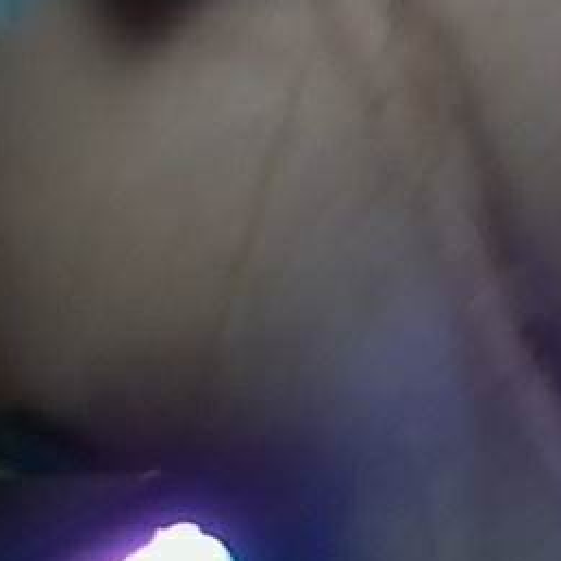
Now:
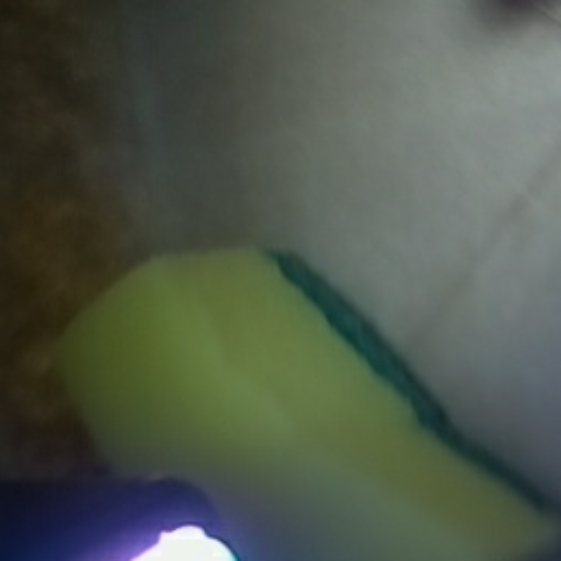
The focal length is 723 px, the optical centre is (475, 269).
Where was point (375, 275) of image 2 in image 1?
[103, 388]
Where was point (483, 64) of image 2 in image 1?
[138, 104]
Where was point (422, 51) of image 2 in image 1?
[60, 110]
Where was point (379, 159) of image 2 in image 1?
[56, 254]
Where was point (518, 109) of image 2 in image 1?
[198, 147]
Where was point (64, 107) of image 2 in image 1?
out of view
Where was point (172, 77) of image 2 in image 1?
out of view
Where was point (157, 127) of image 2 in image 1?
out of view
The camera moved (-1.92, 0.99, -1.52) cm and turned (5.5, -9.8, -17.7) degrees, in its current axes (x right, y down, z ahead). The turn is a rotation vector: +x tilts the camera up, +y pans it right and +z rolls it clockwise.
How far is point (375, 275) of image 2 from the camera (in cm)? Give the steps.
Match in image 1: (103, 388)
Lens distortion: too large to triangulate
Estimated depth: about 10.8 cm
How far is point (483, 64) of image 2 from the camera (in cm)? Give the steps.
Match in image 1: (138, 104)
Lens distortion: too large to triangulate
Estimated depth: about 10.3 cm
